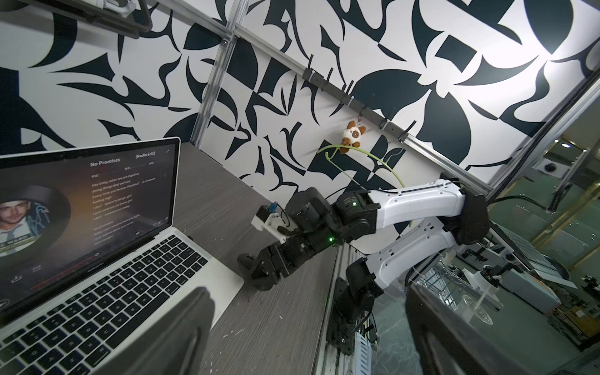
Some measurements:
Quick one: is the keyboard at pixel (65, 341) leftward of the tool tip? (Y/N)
Y
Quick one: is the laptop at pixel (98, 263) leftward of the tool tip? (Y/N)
Y
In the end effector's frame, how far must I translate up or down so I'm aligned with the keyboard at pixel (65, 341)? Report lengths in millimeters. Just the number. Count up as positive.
-217
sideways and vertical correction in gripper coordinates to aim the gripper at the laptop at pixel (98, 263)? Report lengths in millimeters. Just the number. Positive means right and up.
-354, -192
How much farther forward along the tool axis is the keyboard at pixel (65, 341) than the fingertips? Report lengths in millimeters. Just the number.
96
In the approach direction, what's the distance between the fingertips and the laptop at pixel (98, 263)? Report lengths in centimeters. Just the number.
19.8
